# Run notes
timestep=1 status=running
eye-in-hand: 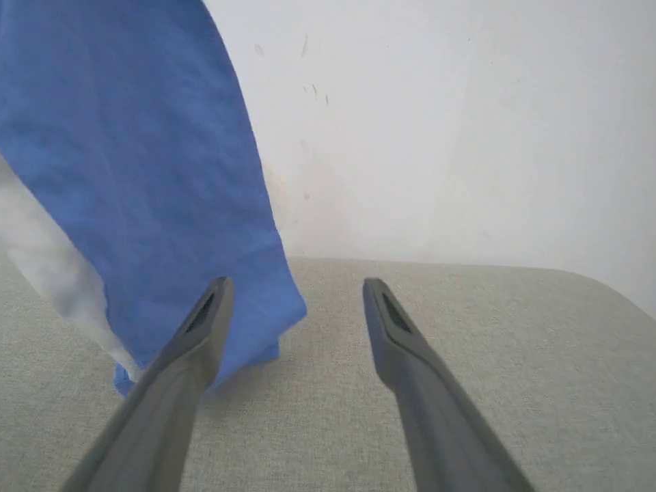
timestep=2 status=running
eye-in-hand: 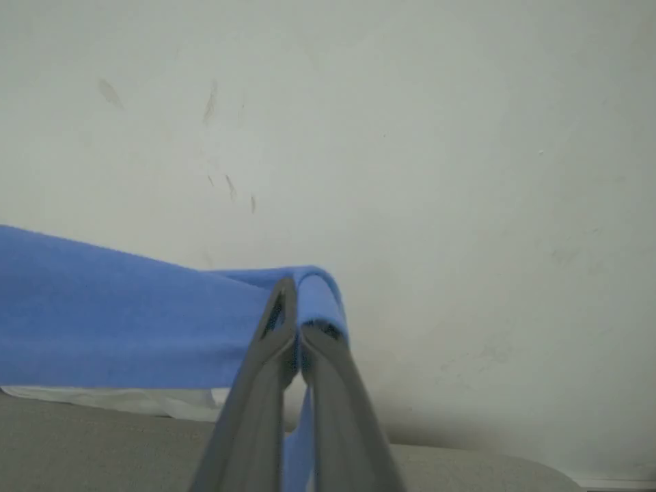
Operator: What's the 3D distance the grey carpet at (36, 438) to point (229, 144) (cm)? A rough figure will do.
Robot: 34
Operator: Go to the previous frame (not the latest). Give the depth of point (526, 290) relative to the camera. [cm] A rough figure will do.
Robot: 44
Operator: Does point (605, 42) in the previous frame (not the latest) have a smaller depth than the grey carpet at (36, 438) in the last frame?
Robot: no
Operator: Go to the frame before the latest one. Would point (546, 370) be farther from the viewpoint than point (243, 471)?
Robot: yes
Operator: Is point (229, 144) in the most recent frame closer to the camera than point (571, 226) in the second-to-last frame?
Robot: yes
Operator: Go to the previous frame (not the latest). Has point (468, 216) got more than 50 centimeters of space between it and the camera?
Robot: yes
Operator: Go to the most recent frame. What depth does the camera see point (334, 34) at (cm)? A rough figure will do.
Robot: 18
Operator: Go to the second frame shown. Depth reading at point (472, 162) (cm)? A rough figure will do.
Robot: 23
